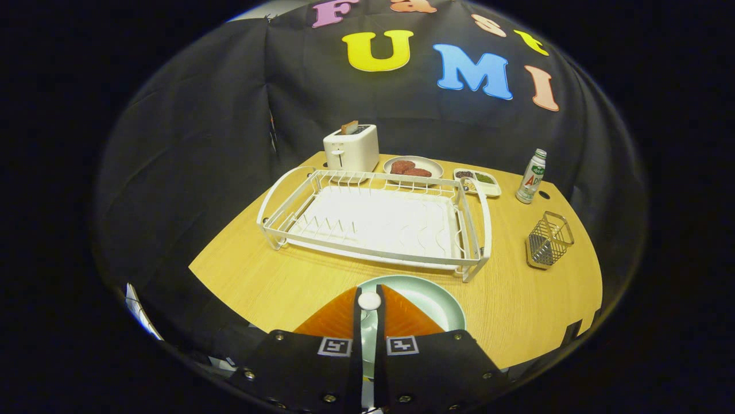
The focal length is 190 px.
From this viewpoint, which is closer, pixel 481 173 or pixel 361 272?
pixel 361 272

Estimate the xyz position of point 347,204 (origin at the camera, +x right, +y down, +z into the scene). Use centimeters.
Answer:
(-6.5, -3.0, 47.8)

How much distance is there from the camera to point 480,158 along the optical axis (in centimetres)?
75.2

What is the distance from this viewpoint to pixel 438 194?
490 millimetres

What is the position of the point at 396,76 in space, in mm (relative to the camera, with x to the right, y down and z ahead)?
(99, -663, 579)

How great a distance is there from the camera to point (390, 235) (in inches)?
15.21

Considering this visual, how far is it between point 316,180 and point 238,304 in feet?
1.371

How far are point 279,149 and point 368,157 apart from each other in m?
0.620

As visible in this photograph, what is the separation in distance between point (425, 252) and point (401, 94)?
727 millimetres

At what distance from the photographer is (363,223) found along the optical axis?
0.421m

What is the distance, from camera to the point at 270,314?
0.787ft

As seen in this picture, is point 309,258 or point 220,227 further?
point 220,227

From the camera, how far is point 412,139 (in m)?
0.764

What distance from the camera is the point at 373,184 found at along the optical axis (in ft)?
1.831

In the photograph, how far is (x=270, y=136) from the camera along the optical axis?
0.807m

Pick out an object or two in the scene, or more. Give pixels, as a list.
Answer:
- small divided dish (478, 179)

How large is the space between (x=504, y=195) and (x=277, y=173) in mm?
1066

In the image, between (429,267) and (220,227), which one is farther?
(220,227)
